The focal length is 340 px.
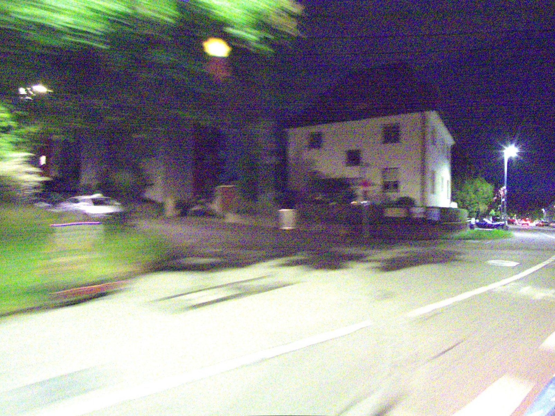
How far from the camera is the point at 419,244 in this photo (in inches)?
567

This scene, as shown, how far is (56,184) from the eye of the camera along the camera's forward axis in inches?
1619

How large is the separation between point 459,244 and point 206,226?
1300 centimetres

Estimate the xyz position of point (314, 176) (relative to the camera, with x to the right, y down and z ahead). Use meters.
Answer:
(2.64, -2.11, 24.15)

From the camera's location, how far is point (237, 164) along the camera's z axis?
22656mm

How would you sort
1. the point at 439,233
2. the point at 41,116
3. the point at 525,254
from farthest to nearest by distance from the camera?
1. the point at 439,233
2. the point at 525,254
3. the point at 41,116

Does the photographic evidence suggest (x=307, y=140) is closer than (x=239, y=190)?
No

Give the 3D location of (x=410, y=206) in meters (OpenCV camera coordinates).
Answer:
(6.70, -0.06, 17.15)

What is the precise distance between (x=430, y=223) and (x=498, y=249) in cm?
430

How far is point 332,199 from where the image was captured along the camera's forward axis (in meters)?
19.3

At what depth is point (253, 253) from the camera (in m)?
9.65

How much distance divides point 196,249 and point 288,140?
16.4 metres

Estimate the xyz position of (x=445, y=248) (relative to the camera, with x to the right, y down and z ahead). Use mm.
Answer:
(6620, 1510, 13327)

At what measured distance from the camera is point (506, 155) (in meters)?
25.3

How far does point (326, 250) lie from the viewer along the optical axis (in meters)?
11.3

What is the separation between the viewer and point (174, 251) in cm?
919

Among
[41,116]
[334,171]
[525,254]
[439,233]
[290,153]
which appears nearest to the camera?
[41,116]

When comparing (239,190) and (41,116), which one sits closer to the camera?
(41,116)

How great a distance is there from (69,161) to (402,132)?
4559 centimetres

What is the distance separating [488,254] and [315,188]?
391 inches

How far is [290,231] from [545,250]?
37.5 ft

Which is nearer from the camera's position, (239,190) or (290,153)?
(239,190)

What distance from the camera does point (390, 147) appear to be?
20988 mm
